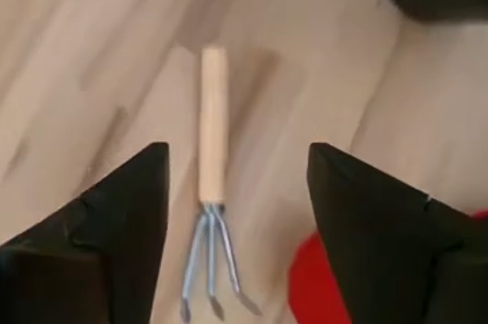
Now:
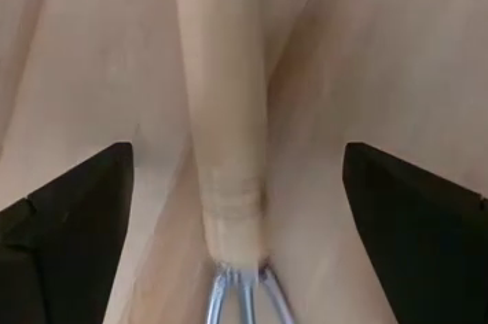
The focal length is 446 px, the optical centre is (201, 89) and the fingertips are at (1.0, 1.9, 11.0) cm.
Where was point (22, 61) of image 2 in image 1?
[134, 113]
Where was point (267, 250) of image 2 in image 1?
[225, 196]
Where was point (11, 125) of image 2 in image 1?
[124, 138]
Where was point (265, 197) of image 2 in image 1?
[231, 172]
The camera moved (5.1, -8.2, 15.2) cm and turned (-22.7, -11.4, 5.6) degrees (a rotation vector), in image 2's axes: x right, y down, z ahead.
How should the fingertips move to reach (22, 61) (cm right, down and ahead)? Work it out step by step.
In image 1: (134, 113)
Lens distortion: small
Without the rotation = (134, 113) rotated by (22.7, 11.4, -5.6) degrees = (217, -67)
Shift in x = 217 - 22 = 195 px
Pixels from centre = 217 - 201 = 16 px
Depth = (focal length × move right - pixels from centre × move ahead) / shift = (446 × 5.1 - 16 × 15.2) / 195 = (2274.6 - 243.2) / 195 = 2031.4 / 195 = 10.4 cm
Right of the camera = (x - centre x) × depth / focal length = (22 - 201) × 10.4 / 446 = -4.2 cm
Down from the camera = (y - centre y) × depth / focal length = (61 - 89) × 10.4 / 446 = -0.7 cm
Offset = (right, down, depth) - fingertips = (-4.2, -0.7, 10.4) - (1.0, 1.9, 11.0) = (-5.2, -2.6, -0.6) cm
Is that point where the fingertips would close? no
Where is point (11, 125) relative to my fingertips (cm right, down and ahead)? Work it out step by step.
In image 1: (124, 138)
Lens distortion: small
Without the rotation = (124, 138) rotated by (22.7, 11.4, -5.6) degrees = (210, -39)
Shift in x = 210 - 11 = 199 px
Pixels from centre = 210 - 201 = 9 px
Depth = (focal length × move right - pixels from centre × move ahead) / shift = (446 × 5.1 - 9 × 15.2) / 199 = (2274.6 - 136.8) / 199 = 2137.8 / 199 = 10.7 cm
Right of the camera = (x - centre x) × depth / focal length = (11 - 201) × 10.7 / 446 = -4.6 cm
Down from the camera = (y - centre y) × depth / focal length = (125 - 89) × 10.7 / 446 = 0.9 cm
Offset = (right, down, depth) - fingertips = (-4.6, 0.9, 10.7) - (1.0, 1.9, 11.0) = (-5.6, -1.0, -0.3) cm
Is that point where the fingertips would close? no
